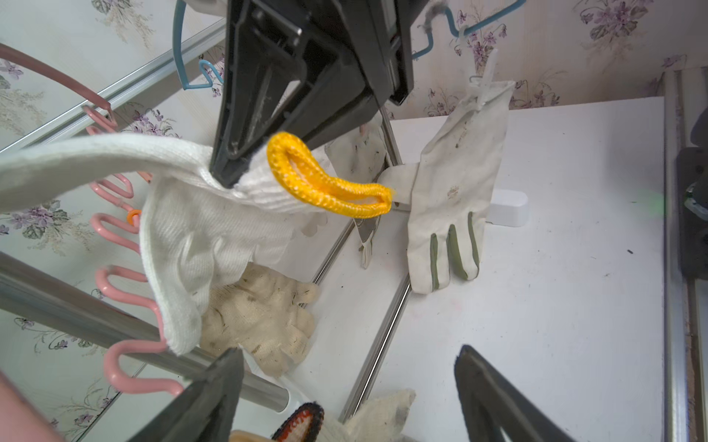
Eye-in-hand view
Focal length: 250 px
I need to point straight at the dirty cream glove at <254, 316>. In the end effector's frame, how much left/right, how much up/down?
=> 10.8 centimetres to the left, 13.4 centimetres down.
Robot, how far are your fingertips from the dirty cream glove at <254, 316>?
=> Approx. 22.3 centimetres.
